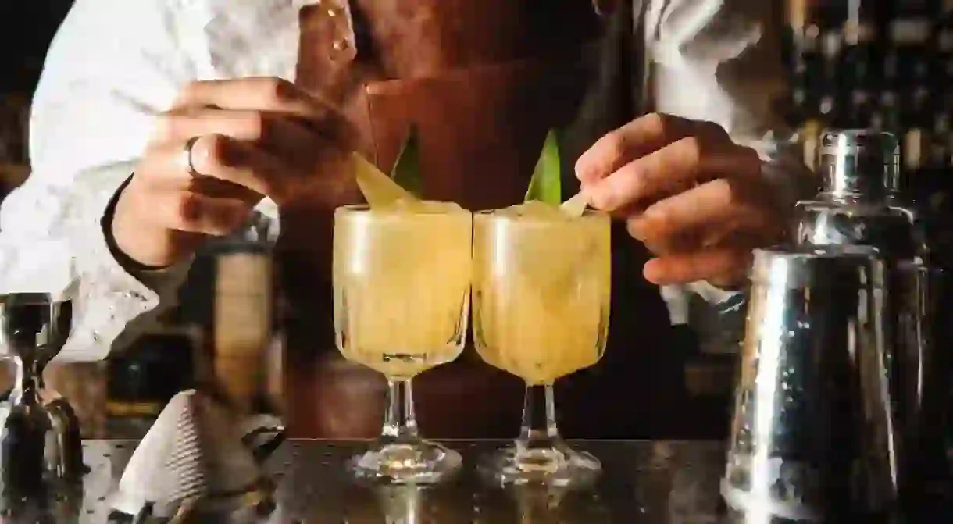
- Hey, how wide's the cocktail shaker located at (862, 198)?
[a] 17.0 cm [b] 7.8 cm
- b
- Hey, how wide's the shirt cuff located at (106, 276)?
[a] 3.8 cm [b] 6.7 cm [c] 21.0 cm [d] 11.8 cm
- b
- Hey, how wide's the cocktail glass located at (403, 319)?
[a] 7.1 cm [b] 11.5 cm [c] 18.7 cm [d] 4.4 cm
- a
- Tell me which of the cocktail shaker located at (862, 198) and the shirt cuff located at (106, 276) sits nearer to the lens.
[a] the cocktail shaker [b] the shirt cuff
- a
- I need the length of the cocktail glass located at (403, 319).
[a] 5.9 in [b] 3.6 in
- a
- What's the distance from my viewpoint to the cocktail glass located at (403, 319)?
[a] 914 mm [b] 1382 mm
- a
